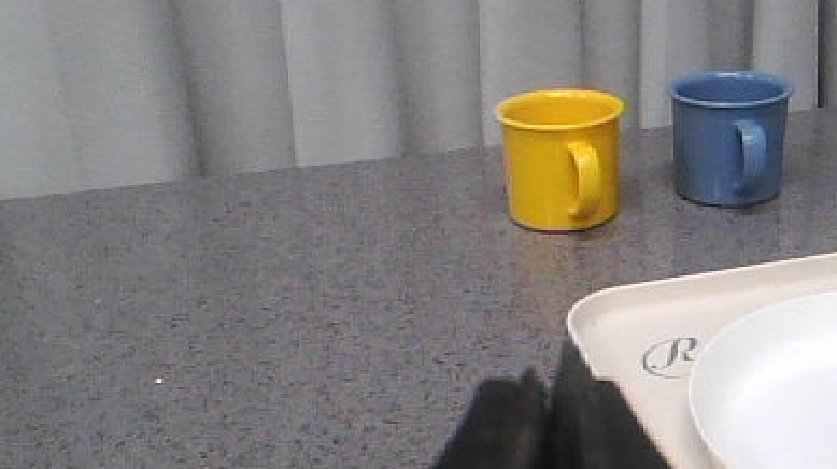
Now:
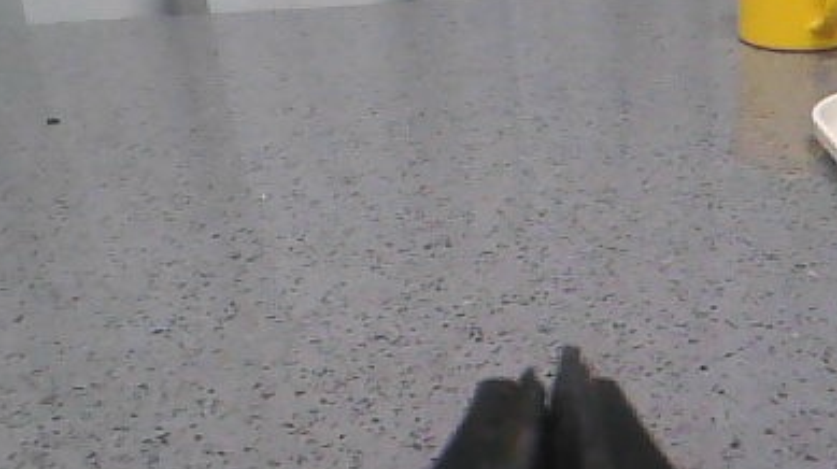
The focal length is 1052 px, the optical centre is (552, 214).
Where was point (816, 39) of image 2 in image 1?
[575, 222]
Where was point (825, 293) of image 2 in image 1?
out of view
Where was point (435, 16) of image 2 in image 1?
[228, 195]
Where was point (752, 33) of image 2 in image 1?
[522, 216]
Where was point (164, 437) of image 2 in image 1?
out of view
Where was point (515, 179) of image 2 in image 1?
[311, 403]
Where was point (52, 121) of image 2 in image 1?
out of view
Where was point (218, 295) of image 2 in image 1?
out of view
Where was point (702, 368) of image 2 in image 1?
out of view
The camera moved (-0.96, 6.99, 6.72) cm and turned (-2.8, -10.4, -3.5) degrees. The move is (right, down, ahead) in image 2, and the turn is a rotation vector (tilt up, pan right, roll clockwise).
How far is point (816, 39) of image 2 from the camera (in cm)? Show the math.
Same point in image 1: (575, 222)
Lens distortion: small
Corrected for the turn = (575, 222) rotated by (2.8, 10.4, 3.5) degrees = (770, 177)
Shift in y = 177 - 39 = 138 px
Pixels from centre = 177 - 214 = -37 px
Depth = (focal length * move down - pixels from centre * move ahead) / shift = (1052 * 6.99 - (-37) * 6.72) / 138 = (7353.48 - (-248.64)) / 138 = 7602.12 / 138 = 55.1 cm
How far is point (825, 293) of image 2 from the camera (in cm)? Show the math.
Same point in image 1: out of view, so can't triangulate
Depth by eye: about 31.5 cm
